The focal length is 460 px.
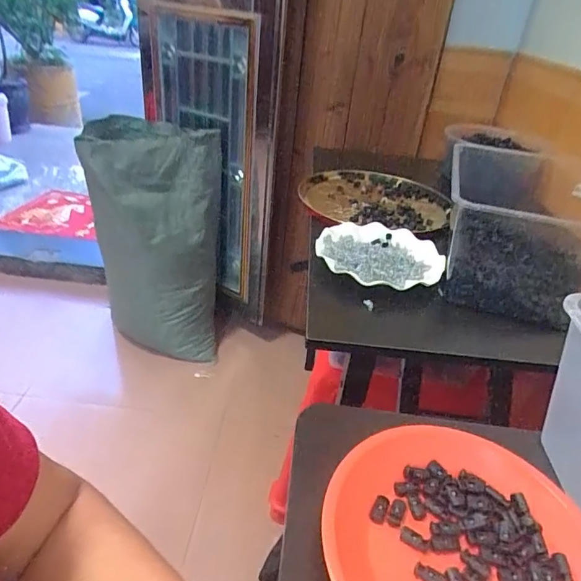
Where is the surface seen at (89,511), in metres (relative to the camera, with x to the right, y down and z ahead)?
(-0.148, 0.163, 0.339)

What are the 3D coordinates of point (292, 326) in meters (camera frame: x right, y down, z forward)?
(0.008, 0.131, 1.688)

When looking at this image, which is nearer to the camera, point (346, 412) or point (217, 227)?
point (346, 412)

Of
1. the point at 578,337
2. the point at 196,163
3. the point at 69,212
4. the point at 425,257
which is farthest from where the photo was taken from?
the point at 69,212

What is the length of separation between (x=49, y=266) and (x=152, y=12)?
106.2 centimetres

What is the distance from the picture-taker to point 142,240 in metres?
1.320

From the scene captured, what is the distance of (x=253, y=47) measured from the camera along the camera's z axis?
1097mm

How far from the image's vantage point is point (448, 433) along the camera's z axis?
0.398m

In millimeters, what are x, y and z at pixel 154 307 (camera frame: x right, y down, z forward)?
(-438, 55, 1483)

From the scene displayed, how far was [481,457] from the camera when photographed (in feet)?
1.268

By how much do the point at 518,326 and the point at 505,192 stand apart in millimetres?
546

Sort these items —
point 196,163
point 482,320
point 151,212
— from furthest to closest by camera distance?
point 196,163 → point 151,212 → point 482,320

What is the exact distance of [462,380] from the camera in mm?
654

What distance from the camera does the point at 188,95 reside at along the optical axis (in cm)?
135.9

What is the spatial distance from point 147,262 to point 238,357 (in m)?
0.467

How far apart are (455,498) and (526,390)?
33.7cm

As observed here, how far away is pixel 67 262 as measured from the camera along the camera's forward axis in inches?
73.60

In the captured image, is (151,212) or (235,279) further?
(235,279)

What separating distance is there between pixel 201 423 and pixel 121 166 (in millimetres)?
767

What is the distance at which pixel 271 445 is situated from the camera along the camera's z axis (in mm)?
1303

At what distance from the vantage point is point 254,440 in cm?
131.6

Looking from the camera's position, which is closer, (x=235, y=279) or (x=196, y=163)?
(x=196, y=163)

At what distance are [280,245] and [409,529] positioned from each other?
1340mm
